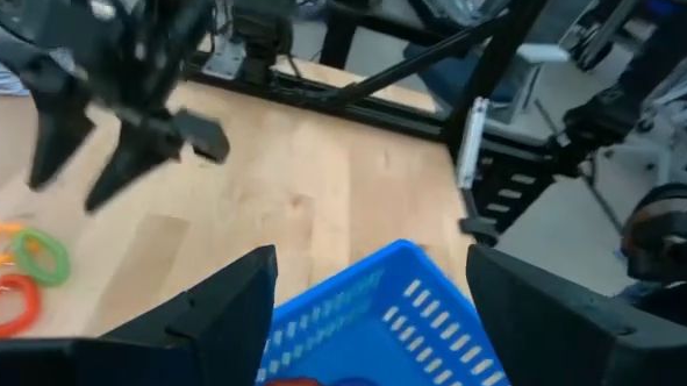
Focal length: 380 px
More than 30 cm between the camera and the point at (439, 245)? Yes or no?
Yes.
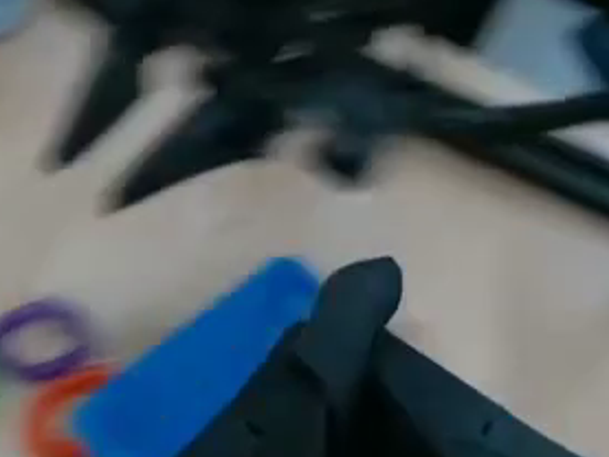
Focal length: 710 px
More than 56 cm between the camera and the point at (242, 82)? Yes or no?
No.
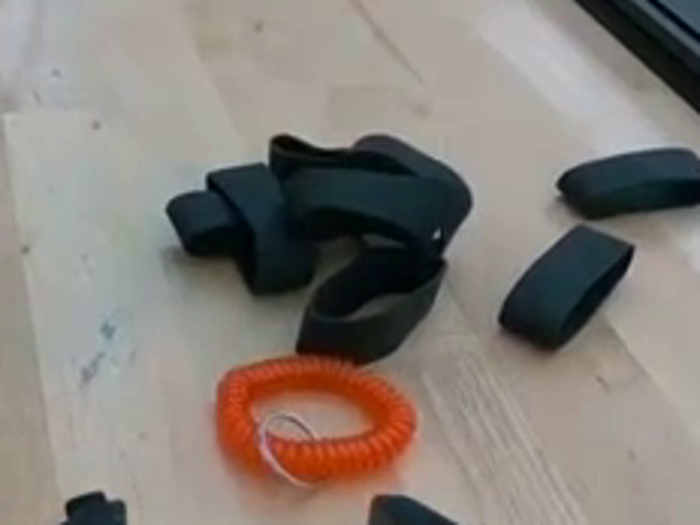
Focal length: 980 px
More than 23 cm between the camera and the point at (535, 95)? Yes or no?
Yes.
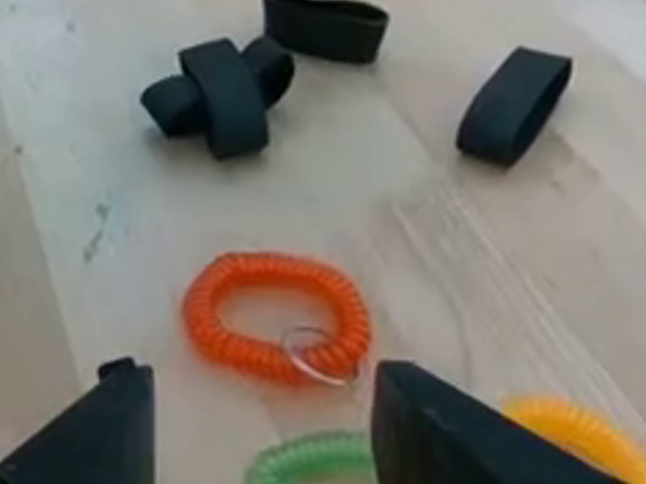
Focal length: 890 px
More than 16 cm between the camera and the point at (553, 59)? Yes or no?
Yes.
